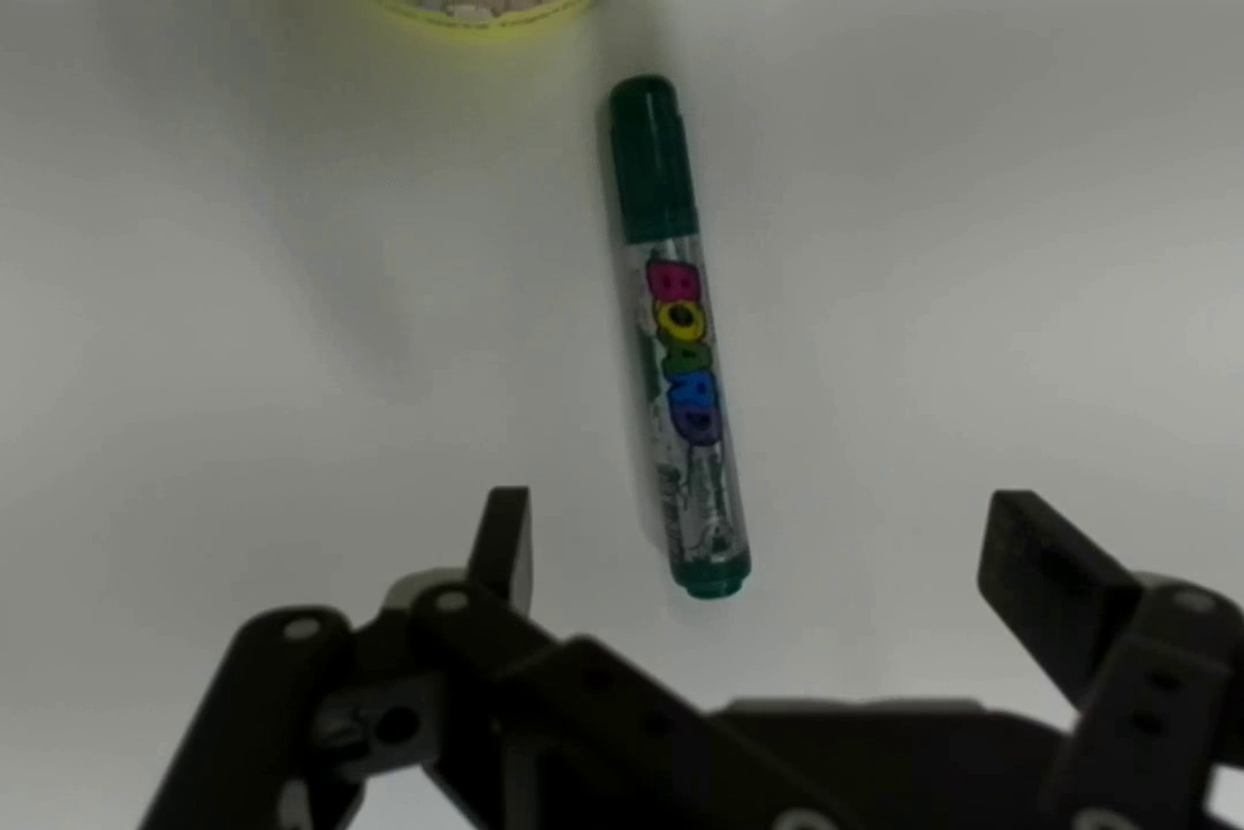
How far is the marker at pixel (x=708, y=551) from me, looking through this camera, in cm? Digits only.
20
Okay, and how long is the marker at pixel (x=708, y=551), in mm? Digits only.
119
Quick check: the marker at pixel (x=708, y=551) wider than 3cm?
Nope.
